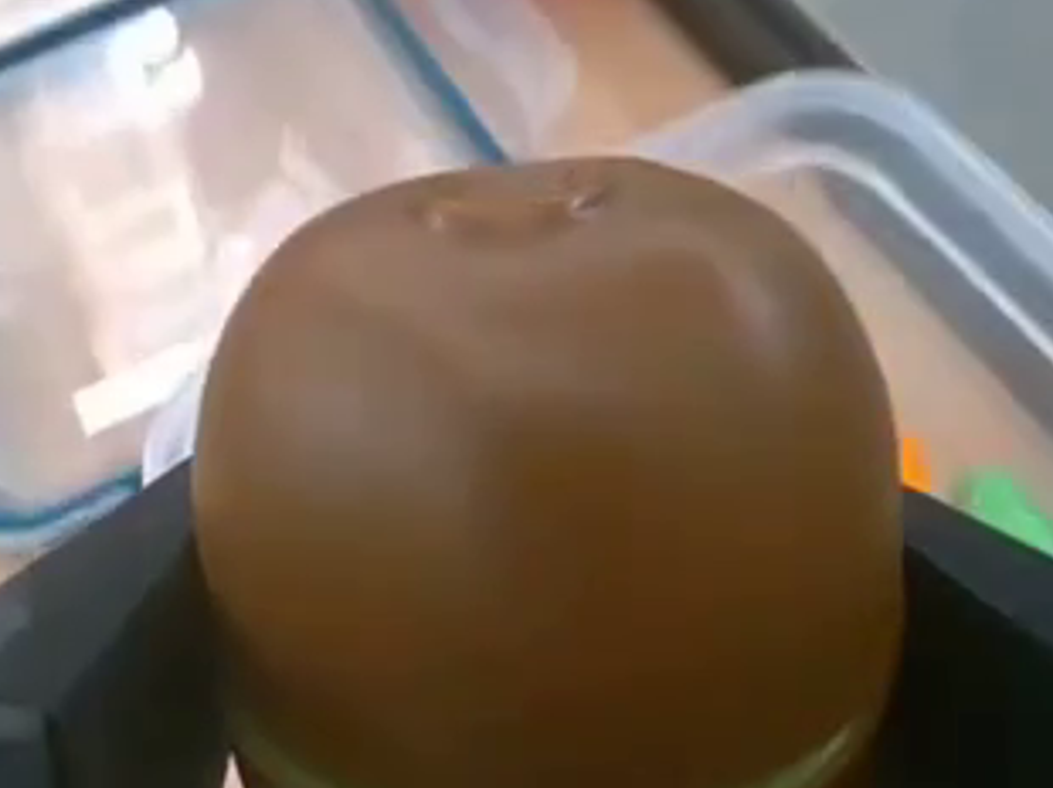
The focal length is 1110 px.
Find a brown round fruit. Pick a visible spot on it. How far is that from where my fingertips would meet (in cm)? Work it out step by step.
Where the fingertips would meet: pixel (518, 528), depth ~ 10.9 cm
Brown round fruit: pixel (545, 531), depth ~ 6.6 cm
Ahead = object depth - fingertip depth = 6.6 - 10.9 = -4.3 cm
Right of the fingertips ~ -0.3 cm
Down from the fingertips ~ -0.7 cm
Straight-line distance = sqrt(ahead**2 + right**2 + down**2) = sqrt((-4.3)**2 + (-0.3)**2 + (-0.7)**2) = 4.4 cm
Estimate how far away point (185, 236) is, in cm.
30.4
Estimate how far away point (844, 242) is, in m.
0.285
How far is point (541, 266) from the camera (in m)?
0.074
